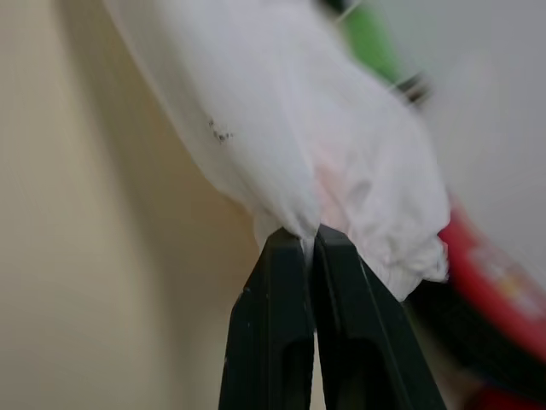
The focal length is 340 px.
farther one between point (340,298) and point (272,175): Point (272,175)
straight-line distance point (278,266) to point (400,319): 2.5 centimetres
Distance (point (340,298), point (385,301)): 0.9 centimetres
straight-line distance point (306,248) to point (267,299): 1.9 centimetres
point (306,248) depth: 8.0 centimetres
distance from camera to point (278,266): 7.0 centimetres
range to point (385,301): 6.5 centimetres
